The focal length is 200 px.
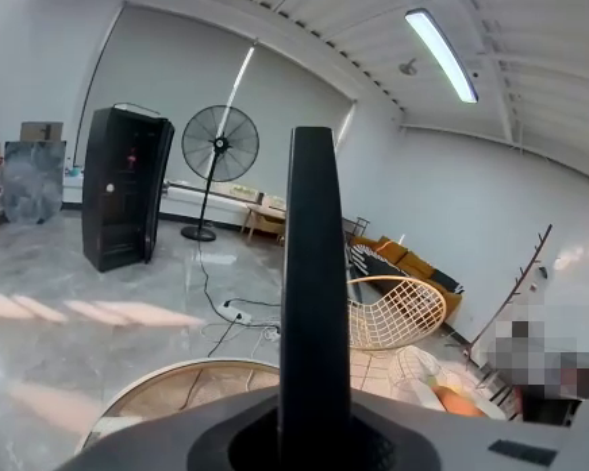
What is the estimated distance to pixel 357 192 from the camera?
12.013 ft

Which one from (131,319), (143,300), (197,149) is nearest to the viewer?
(131,319)

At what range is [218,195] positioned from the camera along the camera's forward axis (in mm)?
2924

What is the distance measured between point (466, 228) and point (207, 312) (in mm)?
3193

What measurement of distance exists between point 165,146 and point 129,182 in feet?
1.200

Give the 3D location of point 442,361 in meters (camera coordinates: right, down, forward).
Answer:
(1.472, 1.172, 1.466)

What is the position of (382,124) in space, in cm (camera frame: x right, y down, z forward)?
(151.8, -202.5, 337.6)

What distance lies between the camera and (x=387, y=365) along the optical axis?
119.6 centimetres

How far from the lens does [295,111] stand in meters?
2.908

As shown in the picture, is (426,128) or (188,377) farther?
(426,128)

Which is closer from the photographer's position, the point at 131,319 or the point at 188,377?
the point at 188,377

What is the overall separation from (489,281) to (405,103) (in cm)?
305.1

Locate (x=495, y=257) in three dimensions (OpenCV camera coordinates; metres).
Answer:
(2.523, 0.136, 1.931)

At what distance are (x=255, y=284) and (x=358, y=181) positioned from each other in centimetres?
276.2

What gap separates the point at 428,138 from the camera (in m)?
3.034

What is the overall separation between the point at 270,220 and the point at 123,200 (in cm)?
167.0

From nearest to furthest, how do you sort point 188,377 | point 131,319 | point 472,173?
point 188,377
point 131,319
point 472,173

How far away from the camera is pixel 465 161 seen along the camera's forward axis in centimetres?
248.1

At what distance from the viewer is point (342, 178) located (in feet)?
11.388

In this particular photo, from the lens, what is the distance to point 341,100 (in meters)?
3.096

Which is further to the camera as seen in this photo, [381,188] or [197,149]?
[381,188]

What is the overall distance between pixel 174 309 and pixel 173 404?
628 mm

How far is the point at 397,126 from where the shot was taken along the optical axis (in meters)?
3.477
